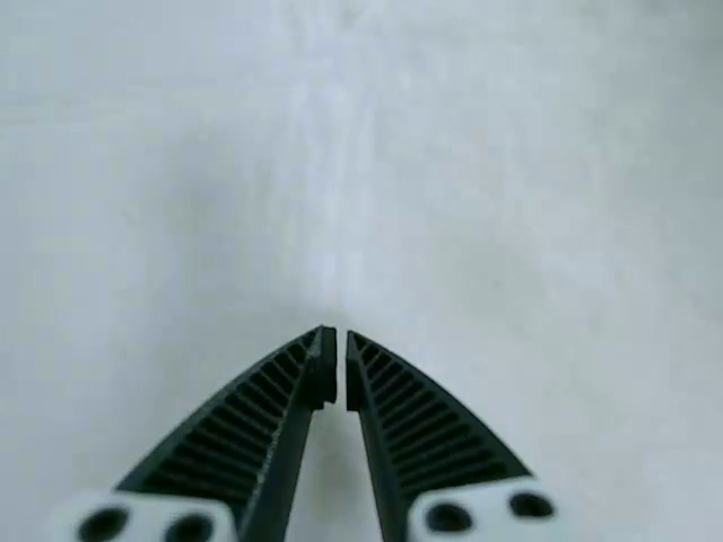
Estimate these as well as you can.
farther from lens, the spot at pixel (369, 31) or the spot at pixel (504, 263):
the spot at pixel (369, 31)
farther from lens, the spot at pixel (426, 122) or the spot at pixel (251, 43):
the spot at pixel (251, 43)
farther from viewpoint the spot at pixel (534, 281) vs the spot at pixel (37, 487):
the spot at pixel (37, 487)
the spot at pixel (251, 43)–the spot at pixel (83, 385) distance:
13.6 cm
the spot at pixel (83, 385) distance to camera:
17.9 cm
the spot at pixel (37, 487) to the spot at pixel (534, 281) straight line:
17.9 cm
